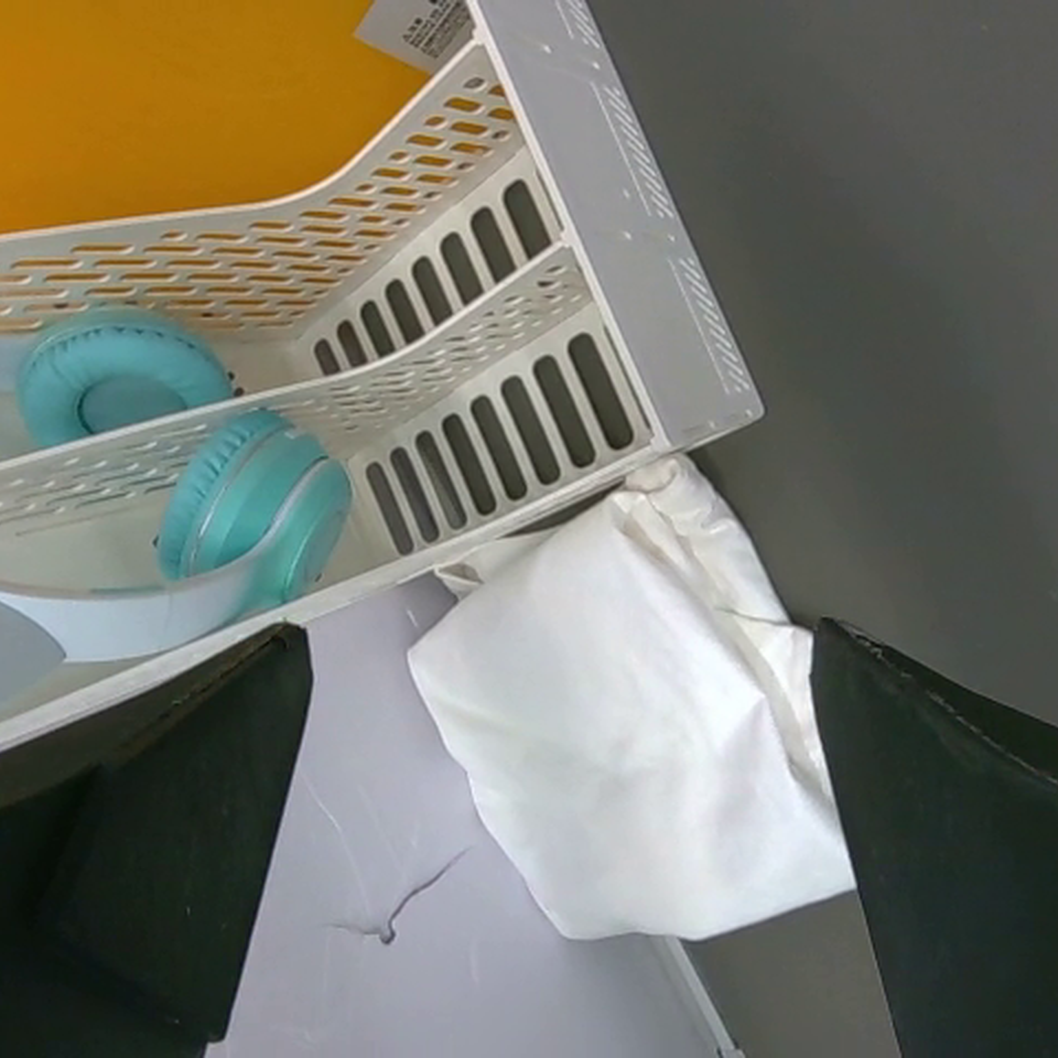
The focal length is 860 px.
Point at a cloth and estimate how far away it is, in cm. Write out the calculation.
Pixel: (616, 688)
Endpoints: (552, 534), (740, 923)
Size in the image = √((740 − 552)² + (923 − 534)²) = 432 px
Actual size ≈ 20.4 cm
Distance from the camera = focal length × actual size ÷ size in the image = 860 × 20.4 ÷ 432 = 40.6 cm
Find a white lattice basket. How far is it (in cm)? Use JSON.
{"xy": [483, 309], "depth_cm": 34.1}
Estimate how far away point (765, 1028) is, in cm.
47.2
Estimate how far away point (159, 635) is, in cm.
29.3
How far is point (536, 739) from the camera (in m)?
0.456
